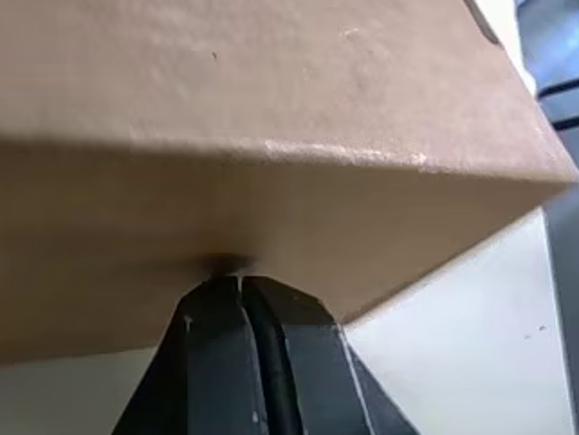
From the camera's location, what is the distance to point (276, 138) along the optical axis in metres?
0.076

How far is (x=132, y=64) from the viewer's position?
0.069 m

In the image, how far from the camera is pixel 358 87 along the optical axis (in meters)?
0.095

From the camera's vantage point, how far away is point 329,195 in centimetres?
9.0

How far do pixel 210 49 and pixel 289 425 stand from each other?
0.041 meters

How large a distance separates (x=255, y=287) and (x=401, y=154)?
2.4cm

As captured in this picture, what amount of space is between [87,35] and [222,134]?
1.6cm

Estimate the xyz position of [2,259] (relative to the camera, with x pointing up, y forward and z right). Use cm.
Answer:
(-0.4, 7.1, -3.0)

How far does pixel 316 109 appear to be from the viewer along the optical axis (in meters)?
0.085

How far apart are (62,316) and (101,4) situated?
0.133 ft

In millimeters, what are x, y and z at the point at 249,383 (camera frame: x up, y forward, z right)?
(-16, 67, -4)

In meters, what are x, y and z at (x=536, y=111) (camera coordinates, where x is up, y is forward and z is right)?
(0.018, 0.126, 0.041)

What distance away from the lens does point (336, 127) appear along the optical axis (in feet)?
0.280

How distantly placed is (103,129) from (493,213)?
3.02 inches

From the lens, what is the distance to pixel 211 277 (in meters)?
0.098

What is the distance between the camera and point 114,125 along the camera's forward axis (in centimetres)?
6.3

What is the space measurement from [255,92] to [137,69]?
15 millimetres

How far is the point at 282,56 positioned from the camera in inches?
3.45
